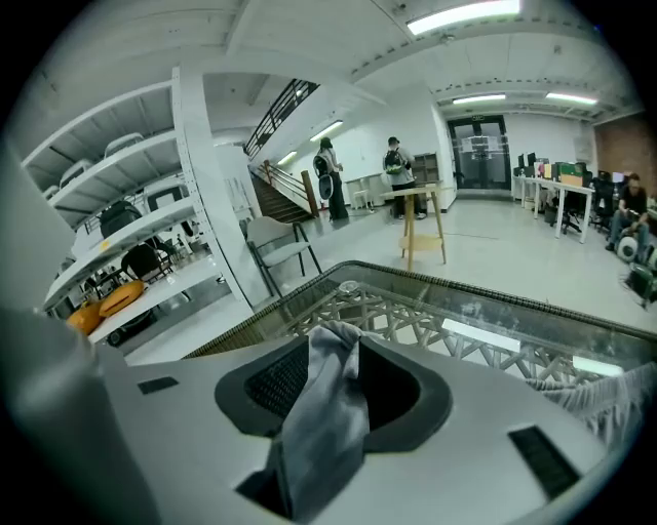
The distance between the camera and the spot at pixel (398, 124) comes out to 2.5 meters.
Between the spot at pixel (386, 184) and the spot at pixel (297, 263), the one lying at greater depth is the spot at pixel (386, 184).
The spot at pixel (270, 131) has a depth from the camera of 4.0 meters.
From the look of it, the spot at pixel (461, 218) is 2.3 meters from the camera.
Looking at the spot at pixel (193, 293) and the spot at pixel (326, 185), the one further back is the spot at pixel (326, 185).
The spot at pixel (461, 218) and the spot at pixel (326, 185) are 2.6 meters apart.
